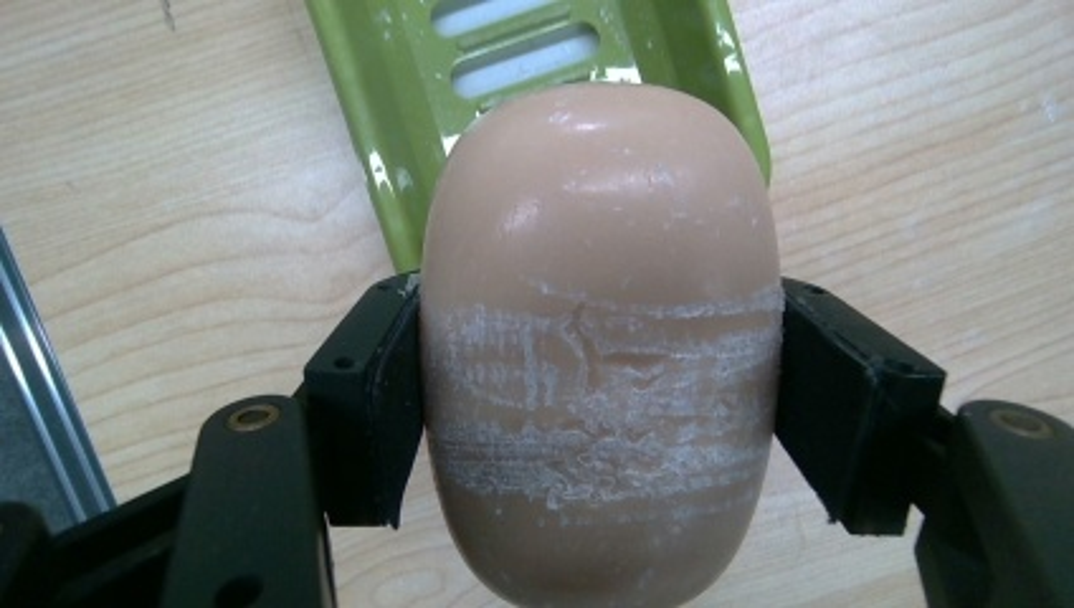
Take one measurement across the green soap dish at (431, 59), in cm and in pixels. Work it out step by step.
Physical span ≈ 9.4 cm
Opposite edges: (352, 137), (735, 38)
Span in the image = √((735 − 352)² + (137 − 38)²) = 396 px
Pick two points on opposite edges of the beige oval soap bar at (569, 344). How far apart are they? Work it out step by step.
Physical span ≈ 5.2 cm
Opposite edges: (424, 344), (778, 344)
Span in the image = 778 − 424 = 354 px
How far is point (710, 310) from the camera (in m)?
0.07
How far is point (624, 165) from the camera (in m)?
0.07
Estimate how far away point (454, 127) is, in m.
0.16
